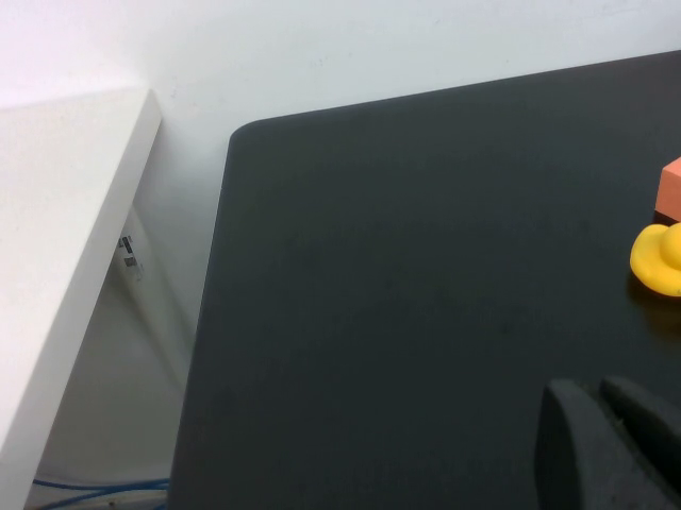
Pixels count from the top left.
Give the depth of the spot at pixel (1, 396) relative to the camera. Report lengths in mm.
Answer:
The camera is 388 mm from the spot at pixel (1, 396).
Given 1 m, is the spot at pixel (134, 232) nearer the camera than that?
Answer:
Yes
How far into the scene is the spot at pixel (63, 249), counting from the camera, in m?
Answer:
Close to 0.499 m.
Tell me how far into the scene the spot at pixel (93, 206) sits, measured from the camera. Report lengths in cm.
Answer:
About 54.0 cm.
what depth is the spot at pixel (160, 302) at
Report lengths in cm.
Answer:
It's roughly 87.6 cm from the lens.
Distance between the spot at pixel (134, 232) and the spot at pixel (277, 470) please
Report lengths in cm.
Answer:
Best guess: 52.2 cm.
